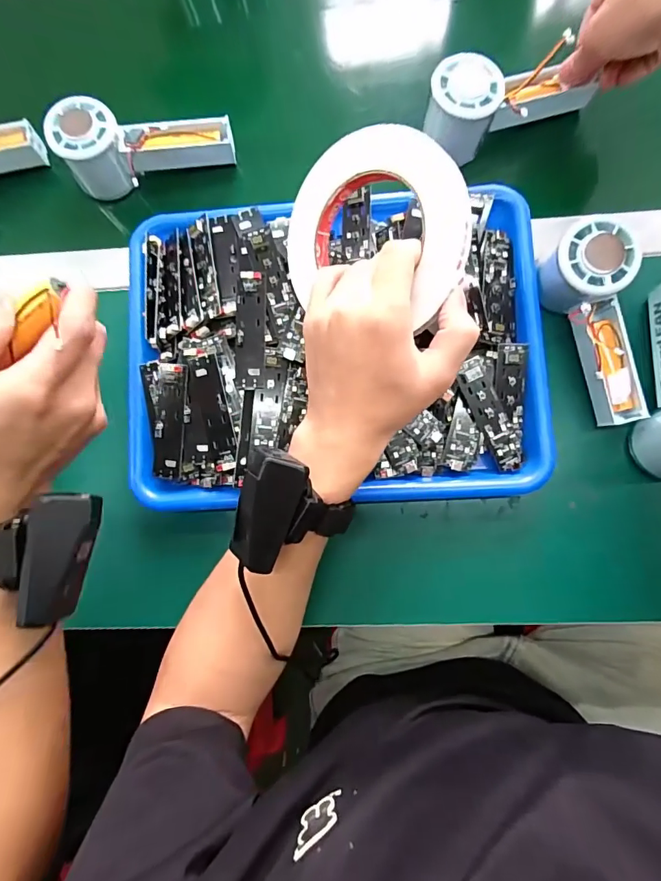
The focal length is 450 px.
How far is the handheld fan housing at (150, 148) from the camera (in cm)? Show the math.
Endpoints: (43, 135), (235, 163)
Physical size ≈ 17.1 cm
Size in pixels = √((235 - 43)² + (163 - 135)²) = 194 px
Distance = focal length × physical size / size in pixels = 450 × 17.1 / 194 = 39.7 cm
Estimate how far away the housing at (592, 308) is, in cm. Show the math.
Endpoints: (590, 217), (598, 426)
Physical size ≈ 15.9 cm
Size in pixels = √((598 - 590)² + (426 - 217)²) = 209 px
Distance = focal length × physical size / size in pixels = 450 × 15.9 / 209 = 34.2 cm
